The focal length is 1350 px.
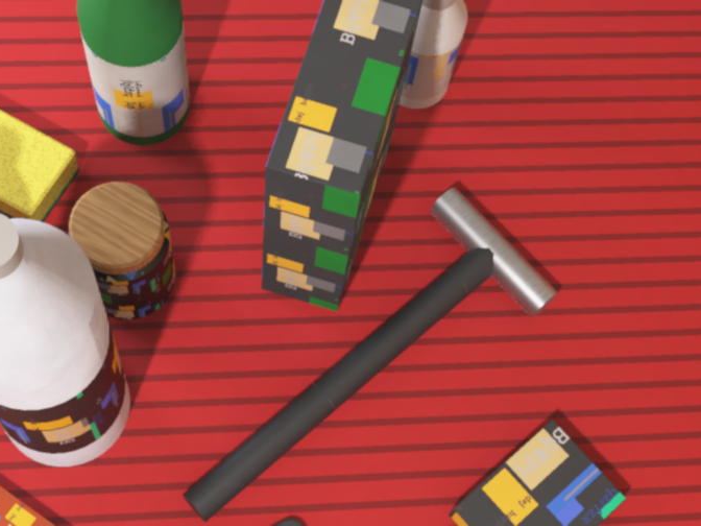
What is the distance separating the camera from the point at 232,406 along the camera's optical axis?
953 millimetres

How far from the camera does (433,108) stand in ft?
3.441

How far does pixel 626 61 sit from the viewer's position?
1077 mm

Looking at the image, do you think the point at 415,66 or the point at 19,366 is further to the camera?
the point at 415,66

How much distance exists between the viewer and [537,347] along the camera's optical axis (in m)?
0.985

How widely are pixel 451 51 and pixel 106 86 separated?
24.7 cm

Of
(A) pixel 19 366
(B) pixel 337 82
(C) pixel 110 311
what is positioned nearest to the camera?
(A) pixel 19 366

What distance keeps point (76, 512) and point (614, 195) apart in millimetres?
463

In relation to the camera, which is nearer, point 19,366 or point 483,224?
point 19,366

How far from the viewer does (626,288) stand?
1007mm

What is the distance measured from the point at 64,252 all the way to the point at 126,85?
0.795ft

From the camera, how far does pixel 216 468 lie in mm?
916

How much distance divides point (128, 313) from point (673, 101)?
459 millimetres

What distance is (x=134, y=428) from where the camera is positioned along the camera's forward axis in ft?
3.092

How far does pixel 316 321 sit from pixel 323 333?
0.033 ft

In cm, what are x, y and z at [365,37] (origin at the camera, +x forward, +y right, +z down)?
(82.2, 0.9, -13.8)

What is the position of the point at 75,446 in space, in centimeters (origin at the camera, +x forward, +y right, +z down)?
(88.3, -18.0, 12.0)

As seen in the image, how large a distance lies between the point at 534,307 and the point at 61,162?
0.357 metres

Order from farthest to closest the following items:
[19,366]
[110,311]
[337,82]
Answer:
[110,311], [337,82], [19,366]

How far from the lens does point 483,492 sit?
91.8cm

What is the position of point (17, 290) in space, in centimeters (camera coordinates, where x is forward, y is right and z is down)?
(67.9, -16.7, 1.4)

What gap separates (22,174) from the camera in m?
0.968

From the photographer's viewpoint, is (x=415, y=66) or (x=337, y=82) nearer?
(x=337, y=82)
